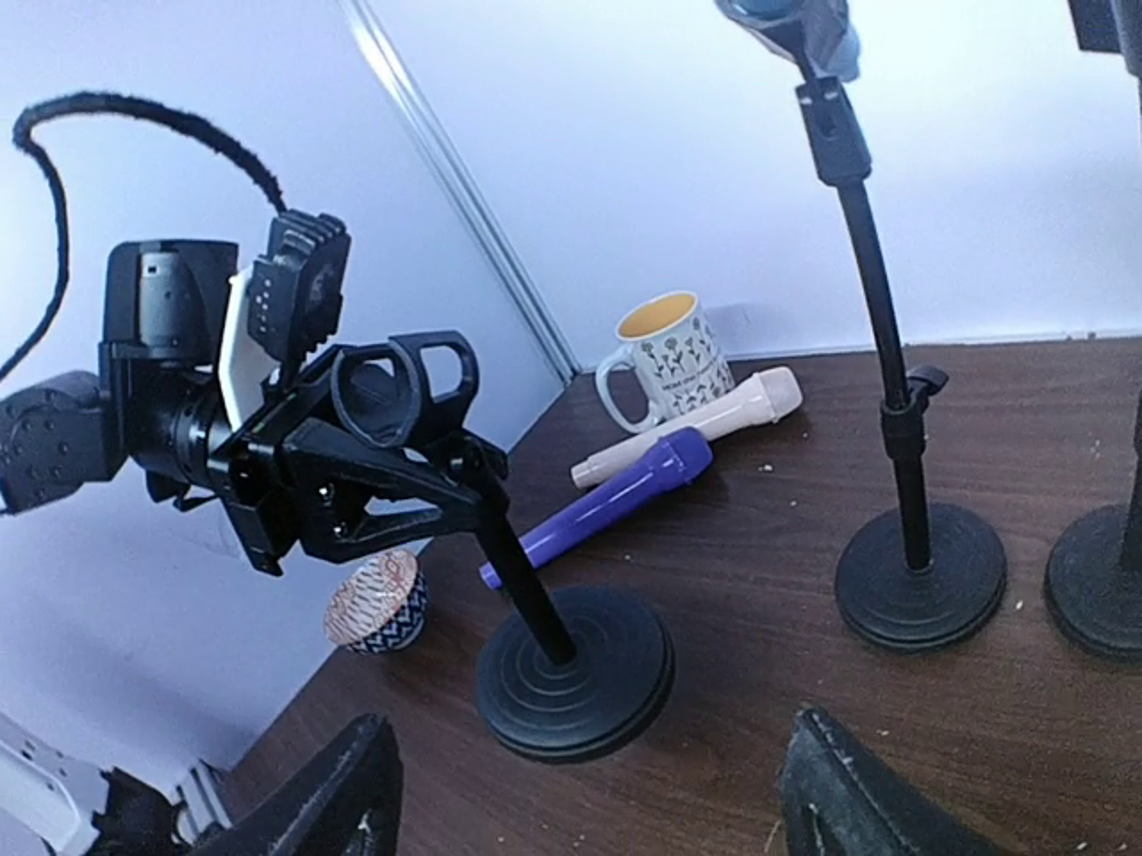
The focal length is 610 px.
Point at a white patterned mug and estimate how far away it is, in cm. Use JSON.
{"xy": [675, 357], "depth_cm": 54.9}
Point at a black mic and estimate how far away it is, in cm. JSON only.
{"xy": [810, 31], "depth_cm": 16.6}
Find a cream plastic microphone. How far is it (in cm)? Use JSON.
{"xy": [768, 396], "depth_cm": 52.2}
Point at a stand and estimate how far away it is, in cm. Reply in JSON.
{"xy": [921, 575], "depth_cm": 32.2}
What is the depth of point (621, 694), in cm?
28.1
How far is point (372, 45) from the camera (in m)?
0.661
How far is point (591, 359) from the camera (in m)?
0.874
